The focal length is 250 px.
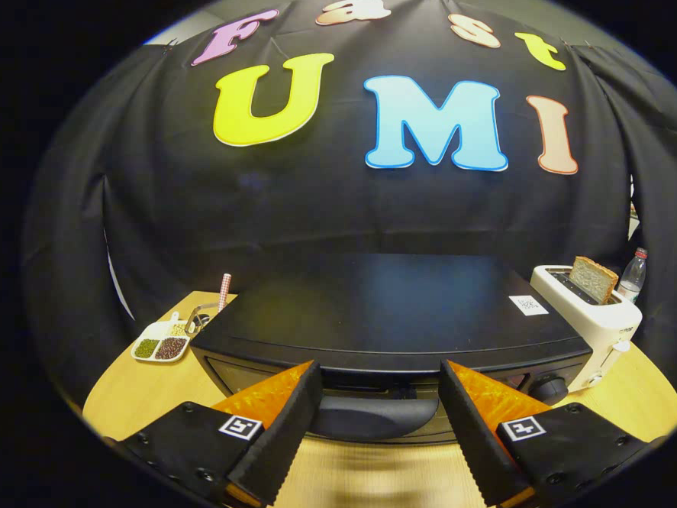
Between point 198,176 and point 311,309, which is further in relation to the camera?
point 198,176

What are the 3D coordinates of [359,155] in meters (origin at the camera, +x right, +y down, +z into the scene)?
(0.037, -0.243, 0.489)

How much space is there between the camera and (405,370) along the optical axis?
129 mm

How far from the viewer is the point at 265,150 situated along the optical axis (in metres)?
0.495

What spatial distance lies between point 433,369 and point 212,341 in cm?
16.7

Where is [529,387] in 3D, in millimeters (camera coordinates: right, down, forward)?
(139, 119, 116)

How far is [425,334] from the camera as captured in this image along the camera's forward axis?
160 mm

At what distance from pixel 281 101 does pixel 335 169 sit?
255mm

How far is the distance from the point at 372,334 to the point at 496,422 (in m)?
0.118

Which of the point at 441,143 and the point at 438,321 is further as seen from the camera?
the point at 441,143

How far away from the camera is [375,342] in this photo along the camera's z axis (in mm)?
159

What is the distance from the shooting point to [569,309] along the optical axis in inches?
7.96

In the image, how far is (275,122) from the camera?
0.471 m

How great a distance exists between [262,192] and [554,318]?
0.567 meters

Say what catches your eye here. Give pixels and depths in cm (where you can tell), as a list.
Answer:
- toaster oven [388,313]: 19.4 cm
- worktop [137,389]

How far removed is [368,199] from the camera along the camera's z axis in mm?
513

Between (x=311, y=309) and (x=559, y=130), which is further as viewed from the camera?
(x=559, y=130)

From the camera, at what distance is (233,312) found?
0.211 m
